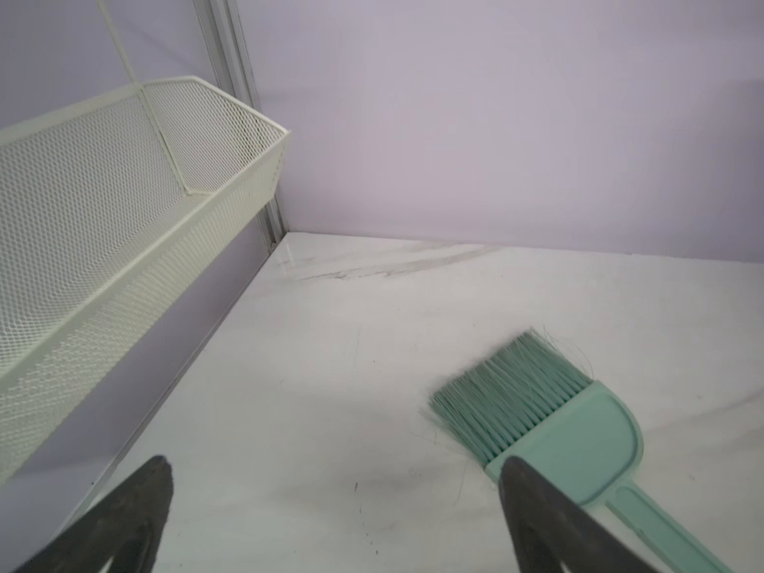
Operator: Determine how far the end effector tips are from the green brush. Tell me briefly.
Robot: It's 222 mm.
